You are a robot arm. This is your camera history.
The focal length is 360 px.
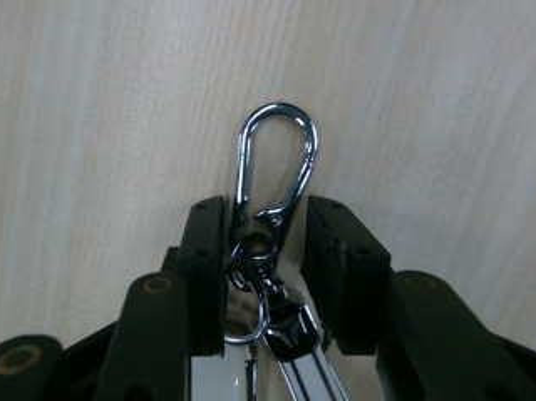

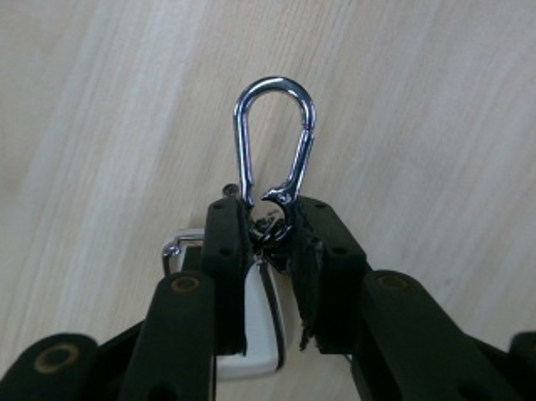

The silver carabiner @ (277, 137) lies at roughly 14.3 cm from the camera.
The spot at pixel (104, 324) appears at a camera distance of 15.3 cm.
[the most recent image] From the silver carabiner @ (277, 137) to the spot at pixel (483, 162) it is 8.3 cm.
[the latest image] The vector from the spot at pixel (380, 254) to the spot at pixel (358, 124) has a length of 5.5 cm.
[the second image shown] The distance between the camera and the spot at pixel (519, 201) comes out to 15.6 cm.
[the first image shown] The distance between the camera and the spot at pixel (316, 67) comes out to 10.3 cm.
